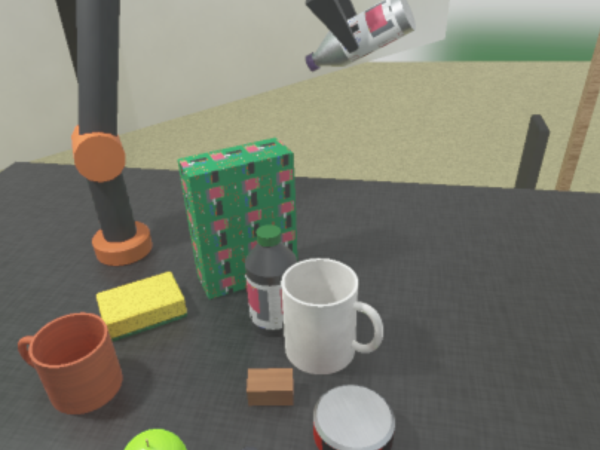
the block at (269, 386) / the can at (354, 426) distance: 109 mm.
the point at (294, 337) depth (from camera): 605 mm.
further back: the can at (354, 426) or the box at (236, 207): The box.
